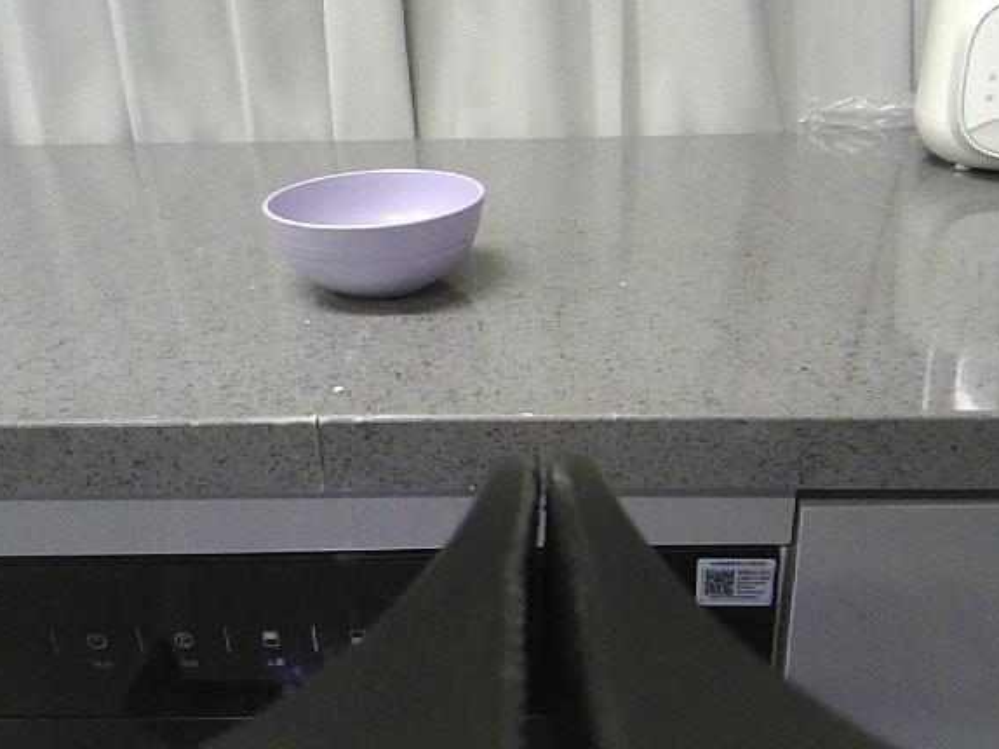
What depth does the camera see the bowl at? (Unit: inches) 18.7in
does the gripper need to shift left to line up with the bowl yes
